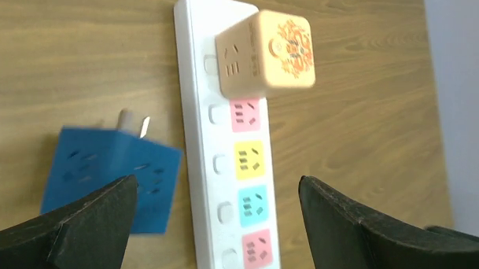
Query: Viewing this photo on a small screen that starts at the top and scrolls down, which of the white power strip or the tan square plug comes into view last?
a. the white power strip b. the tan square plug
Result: a. the white power strip
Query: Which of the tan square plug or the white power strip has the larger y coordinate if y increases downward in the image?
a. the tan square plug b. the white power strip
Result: b. the white power strip
